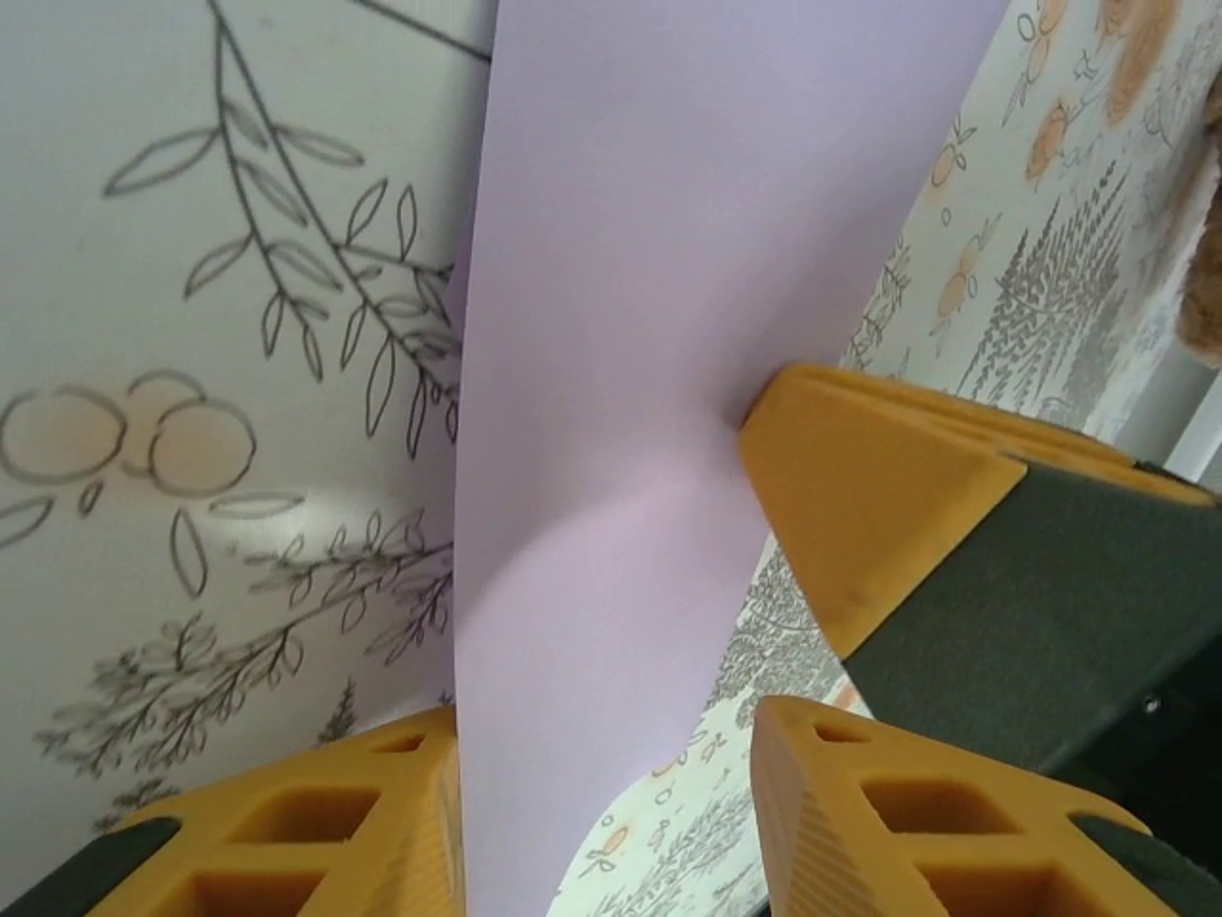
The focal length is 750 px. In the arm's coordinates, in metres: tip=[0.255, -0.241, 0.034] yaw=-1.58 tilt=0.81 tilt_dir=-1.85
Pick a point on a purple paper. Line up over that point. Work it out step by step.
Purple paper: at (701, 172)
Spot straight below the gripper: (495, 632)
Error right in the image ≈ 0.039 m
Error up in the image ≈ 0.055 m
Image right, in the arm's axes = (cos(yaw), sin(yaw)) = (cos(-1.58), sin(-1.58)) = (-0.009, -1.000)
Image up, in the arm's axes = (-sin(yaw), cos(yaw)) = (1.000, -0.009)
Move = error right * image right + error up * image up = 0.039 * (-0.009, -1.000) + 0.055 * (1.000, -0.009) = (0.055, -0.039) m
Target = tip + move = (0.255, -0.241) + (0.055, -0.039) = (0.310, -0.280) m
Length of the move = sqrt(0.055^2 + (-0.039)^2) = 0.067 m
Lined up to begin with (within 0.02 m)? 0.067 >= 0.02, so no
